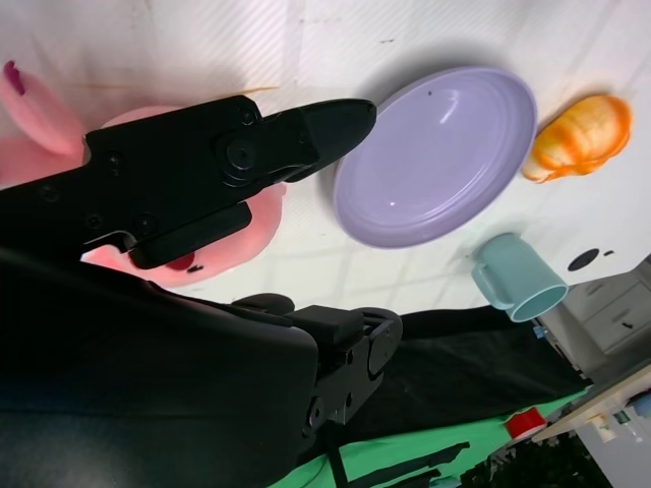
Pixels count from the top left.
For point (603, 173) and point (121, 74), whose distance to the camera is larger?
Point (603, 173).

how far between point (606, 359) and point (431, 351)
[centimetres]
140.0 cm.

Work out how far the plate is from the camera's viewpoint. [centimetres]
37.6 cm.

